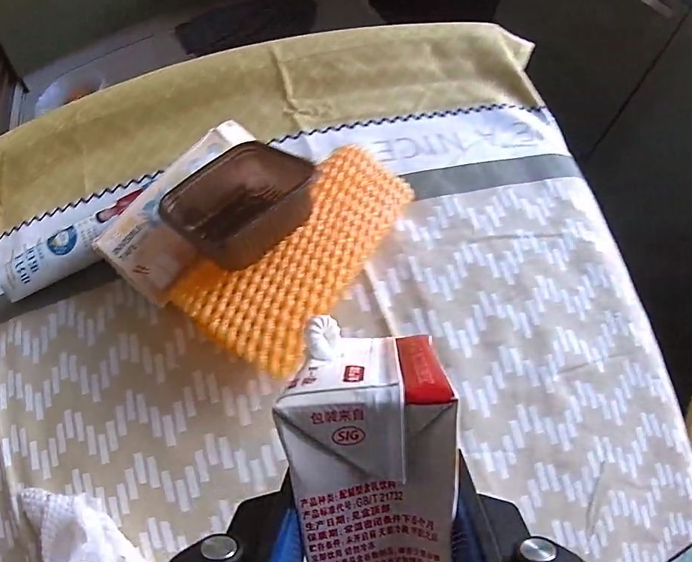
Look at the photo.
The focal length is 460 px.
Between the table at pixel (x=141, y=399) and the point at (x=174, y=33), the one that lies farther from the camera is the point at (x=174, y=33).
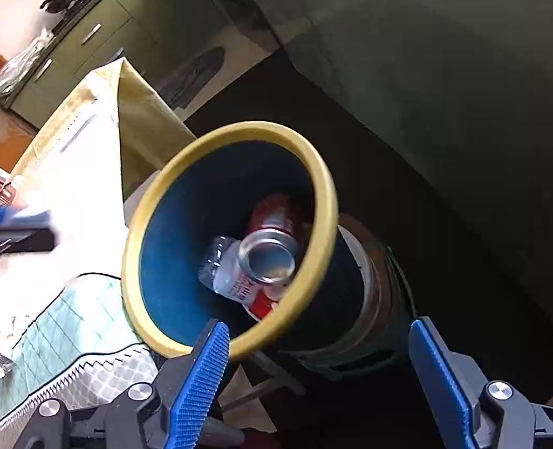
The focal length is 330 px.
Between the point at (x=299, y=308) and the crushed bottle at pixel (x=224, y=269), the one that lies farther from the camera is the crushed bottle at pixel (x=224, y=269).
